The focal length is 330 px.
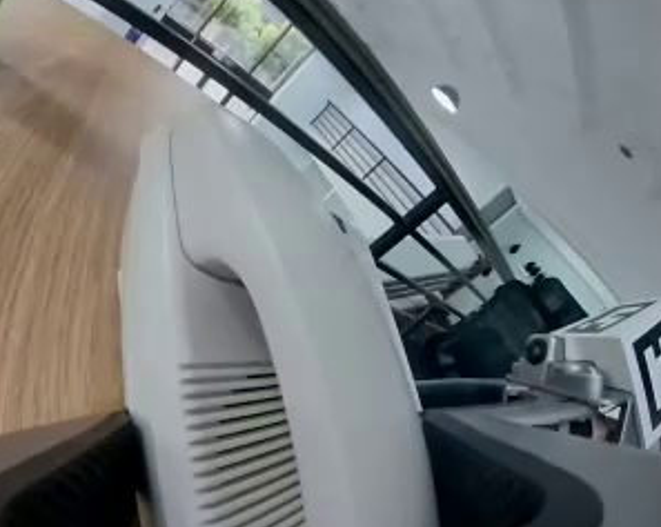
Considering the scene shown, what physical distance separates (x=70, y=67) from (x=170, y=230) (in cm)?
26.5

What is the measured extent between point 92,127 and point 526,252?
7.06m

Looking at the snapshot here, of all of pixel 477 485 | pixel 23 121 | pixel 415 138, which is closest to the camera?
pixel 477 485

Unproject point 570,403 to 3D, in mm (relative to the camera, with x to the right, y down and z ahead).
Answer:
(140, 80, 171)

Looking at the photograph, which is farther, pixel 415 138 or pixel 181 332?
pixel 415 138

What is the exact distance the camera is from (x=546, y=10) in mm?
2982

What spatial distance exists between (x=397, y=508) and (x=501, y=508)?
2.6cm

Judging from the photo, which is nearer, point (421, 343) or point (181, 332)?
point (181, 332)

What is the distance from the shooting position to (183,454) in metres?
0.08

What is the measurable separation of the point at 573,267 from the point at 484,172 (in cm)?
239.4

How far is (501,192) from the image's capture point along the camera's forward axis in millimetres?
5782

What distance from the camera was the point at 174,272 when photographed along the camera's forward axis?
94mm

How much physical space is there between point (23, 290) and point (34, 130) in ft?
0.38

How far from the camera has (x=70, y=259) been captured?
11.9 cm

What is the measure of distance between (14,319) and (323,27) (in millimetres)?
673

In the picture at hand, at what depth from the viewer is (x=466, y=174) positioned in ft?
19.77

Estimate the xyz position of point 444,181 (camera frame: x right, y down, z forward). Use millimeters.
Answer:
(363, -258, 1044)

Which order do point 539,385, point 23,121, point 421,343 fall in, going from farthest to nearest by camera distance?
point 421,343 → point 539,385 → point 23,121

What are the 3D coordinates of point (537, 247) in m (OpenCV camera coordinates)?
(3.920, -0.271, 6.018)

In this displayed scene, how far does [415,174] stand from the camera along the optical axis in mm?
6162

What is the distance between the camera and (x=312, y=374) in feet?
0.26

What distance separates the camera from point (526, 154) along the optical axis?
5624mm

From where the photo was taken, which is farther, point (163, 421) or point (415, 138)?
point (415, 138)
